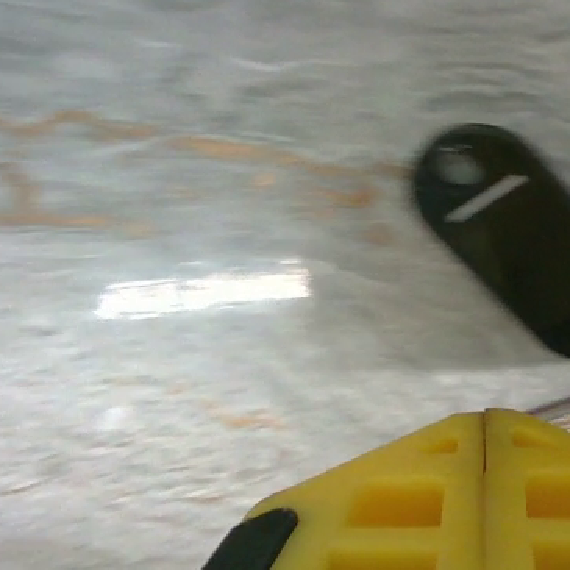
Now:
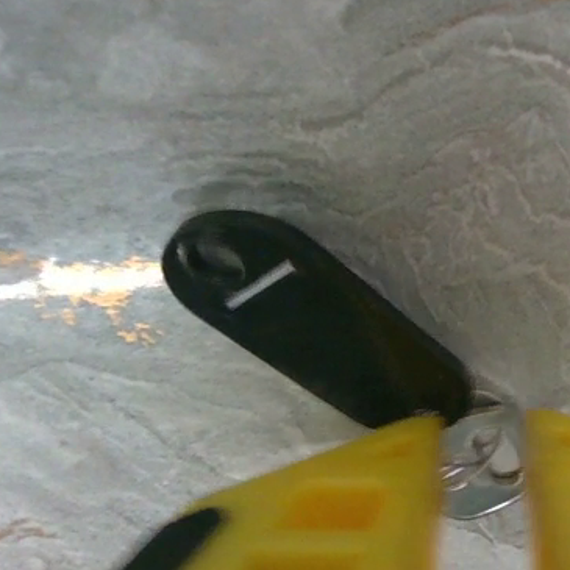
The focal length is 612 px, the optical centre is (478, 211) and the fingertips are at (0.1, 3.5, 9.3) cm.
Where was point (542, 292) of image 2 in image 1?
out of view
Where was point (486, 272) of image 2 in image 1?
out of view
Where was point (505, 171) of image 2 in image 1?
out of view
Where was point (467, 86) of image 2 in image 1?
out of view
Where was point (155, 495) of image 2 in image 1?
[370, 394]
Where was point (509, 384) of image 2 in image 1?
out of view
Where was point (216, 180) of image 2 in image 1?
[459, 89]
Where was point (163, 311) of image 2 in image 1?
[400, 213]
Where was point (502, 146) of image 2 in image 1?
out of view
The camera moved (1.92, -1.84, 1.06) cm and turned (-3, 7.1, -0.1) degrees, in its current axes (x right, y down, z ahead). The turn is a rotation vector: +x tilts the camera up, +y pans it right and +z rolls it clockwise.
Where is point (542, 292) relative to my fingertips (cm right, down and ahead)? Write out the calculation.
In image 1: out of view, so can't triangulate
Depth ≈ 9.1 cm
Right of the camera = (x - centre x) · depth / focal length = (542 - 478) · 9.1 / 612 = 1.0 cm
Down from the camera = (y - centre y) · depth / focal length = (292 - 211) · 9.1 / 612 = 1.2 cm
Offset = (right, down, depth) - fingertips = (1.0, 1.2, 9.1) - (0.1, 3.5, 9.3) = (0.9, -2.3, -0.2) cm
Between the fingers? no
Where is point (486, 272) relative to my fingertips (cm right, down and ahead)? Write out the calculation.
In image 1: out of view, so can't triangulate
Depth ≈ 8.8 cm
Right of the camera = (x - centre x) · depth / focal length = (486 - 478) · 8.8 / 612 = 0.1 cm
Down from the camera = (y - centre y) · depth / focal length = (272 - 211) · 8.8 / 612 = 0.9 cm
Offset = (right, down, depth) - fingertips = (0.1, 0.9, 8.8) - (0.1, 3.5, 9.3) = (0.0, -2.6, -0.5) cm
Between the fingers? no
